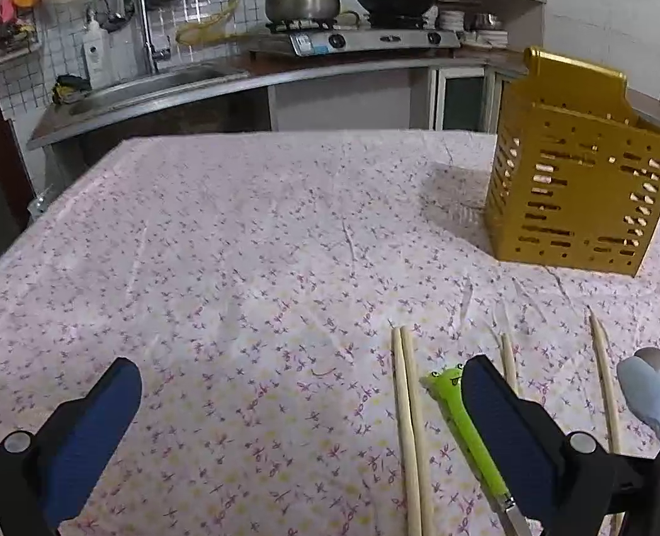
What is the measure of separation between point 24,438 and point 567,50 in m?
2.073

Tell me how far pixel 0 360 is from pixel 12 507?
9.54 inches

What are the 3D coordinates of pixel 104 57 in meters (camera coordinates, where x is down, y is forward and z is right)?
(-0.710, 1.009, -0.747)

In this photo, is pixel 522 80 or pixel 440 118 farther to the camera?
pixel 440 118

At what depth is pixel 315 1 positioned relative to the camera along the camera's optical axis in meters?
0.993

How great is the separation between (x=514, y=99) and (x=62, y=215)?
1.445 ft

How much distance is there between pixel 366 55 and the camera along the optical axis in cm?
106.1

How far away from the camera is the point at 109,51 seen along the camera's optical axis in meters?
1.023

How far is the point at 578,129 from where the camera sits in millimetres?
221

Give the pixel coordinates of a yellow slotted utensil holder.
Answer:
(580, 184)

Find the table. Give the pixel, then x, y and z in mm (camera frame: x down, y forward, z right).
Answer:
(235, 242), at (-20, 310, -76)

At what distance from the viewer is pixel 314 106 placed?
1.049 m

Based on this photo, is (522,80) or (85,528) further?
(522,80)

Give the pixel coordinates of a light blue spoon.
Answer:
[648,403]

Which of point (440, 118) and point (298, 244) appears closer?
point (298, 244)

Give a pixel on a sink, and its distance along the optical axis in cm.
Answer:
[153, 80], 98.5 cm

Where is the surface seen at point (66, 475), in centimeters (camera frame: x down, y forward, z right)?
(4.4, 5.9, -5.4)

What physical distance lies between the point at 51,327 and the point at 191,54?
1296 mm

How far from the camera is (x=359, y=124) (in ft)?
3.889

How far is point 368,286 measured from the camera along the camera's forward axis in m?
0.271

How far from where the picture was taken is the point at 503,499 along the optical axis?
0.497ft

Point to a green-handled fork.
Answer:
[473,444]
